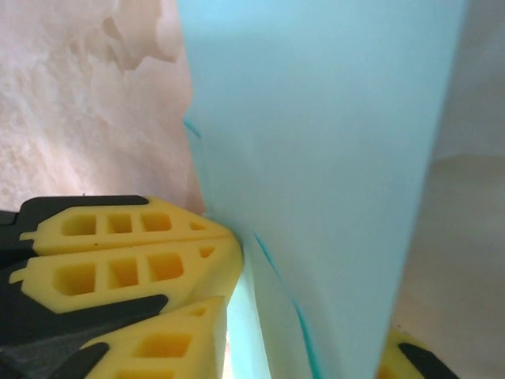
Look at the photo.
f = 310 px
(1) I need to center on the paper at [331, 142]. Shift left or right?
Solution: Right.
